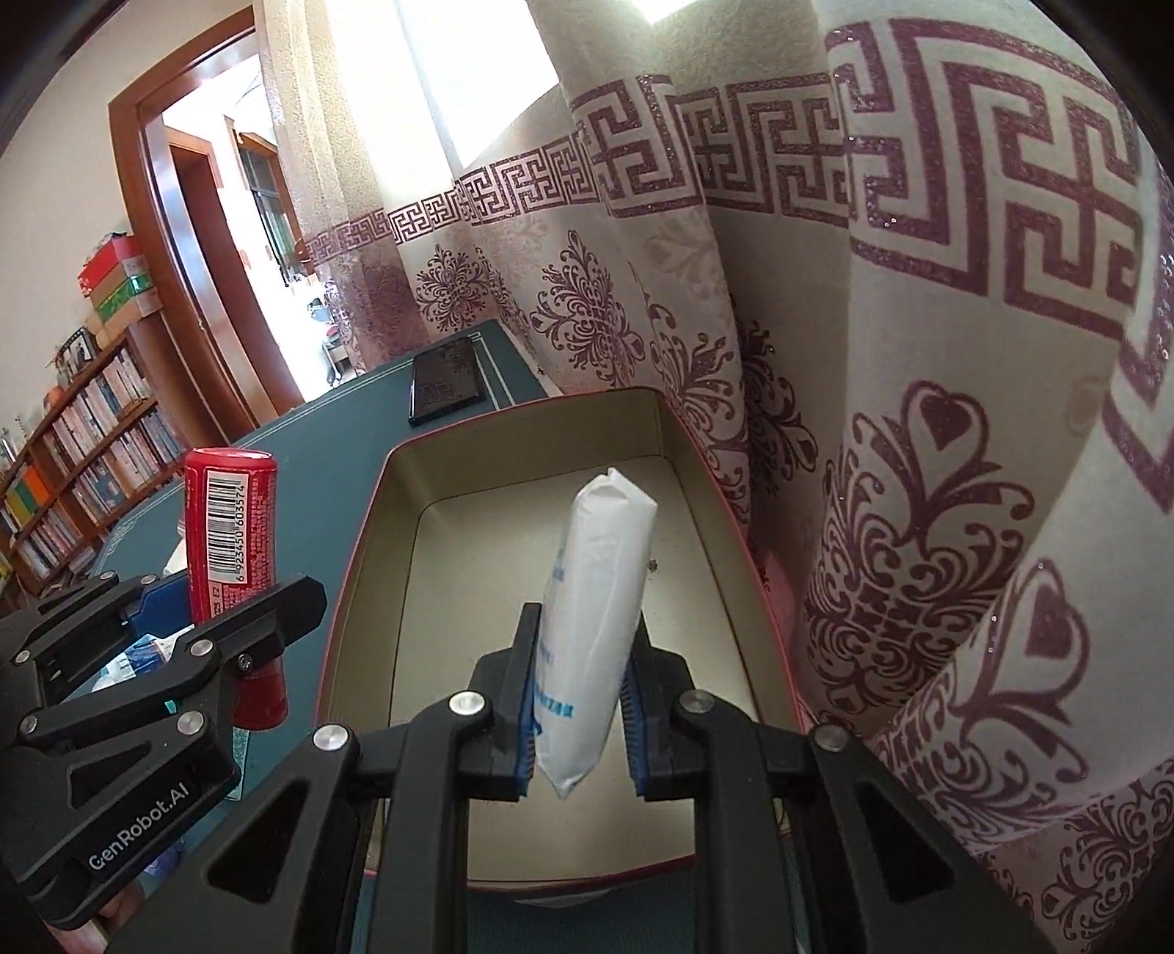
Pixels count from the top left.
**Question:** Does the white packet near x=601, y=564 measure wider than 0.03 meters across?
A. No B. Yes
**Answer:** A

